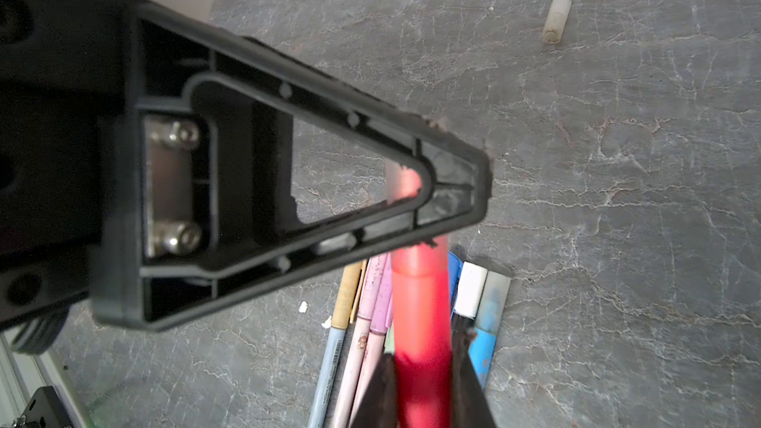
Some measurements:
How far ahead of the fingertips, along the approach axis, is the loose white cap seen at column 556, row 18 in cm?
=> 23.7 cm
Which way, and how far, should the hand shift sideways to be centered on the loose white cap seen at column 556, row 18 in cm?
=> right by 10.8 cm
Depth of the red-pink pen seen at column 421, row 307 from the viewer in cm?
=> 8.4 cm
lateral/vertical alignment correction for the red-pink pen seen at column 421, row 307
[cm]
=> right by 0.0 cm, up by 2.4 cm
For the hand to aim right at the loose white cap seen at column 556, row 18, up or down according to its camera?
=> up
